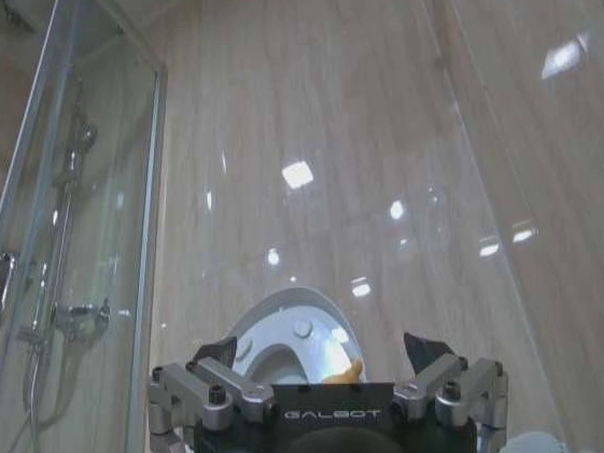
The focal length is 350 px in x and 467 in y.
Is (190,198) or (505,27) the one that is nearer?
(505,27)

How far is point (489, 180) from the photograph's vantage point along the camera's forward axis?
82.2 cm

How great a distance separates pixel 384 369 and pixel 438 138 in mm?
507

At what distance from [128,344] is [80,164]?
459mm

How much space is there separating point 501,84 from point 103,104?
4.125 ft

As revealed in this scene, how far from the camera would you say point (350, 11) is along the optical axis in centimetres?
127.9

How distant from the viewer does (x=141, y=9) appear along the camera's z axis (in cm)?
173.6

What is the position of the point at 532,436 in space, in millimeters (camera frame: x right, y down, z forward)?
(407, 277, 589)

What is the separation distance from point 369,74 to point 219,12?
0.81 m

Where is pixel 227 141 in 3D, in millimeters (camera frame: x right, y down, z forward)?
(-272, -236, 1314)

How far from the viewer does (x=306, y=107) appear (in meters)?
1.21

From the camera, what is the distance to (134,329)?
3.604ft

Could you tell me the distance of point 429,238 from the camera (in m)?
0.86

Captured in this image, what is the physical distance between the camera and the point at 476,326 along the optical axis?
0.76 meters

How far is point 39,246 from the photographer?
0.92 meters

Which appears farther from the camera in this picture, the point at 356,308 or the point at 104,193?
the point at 104,193

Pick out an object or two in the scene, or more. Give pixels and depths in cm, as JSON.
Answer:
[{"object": "lid", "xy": [284, 317], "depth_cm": 66.6}]

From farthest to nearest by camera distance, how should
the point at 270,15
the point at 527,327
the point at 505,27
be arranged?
1. the point at 270,15
2. the point at 527,327
3. the point at 505,27
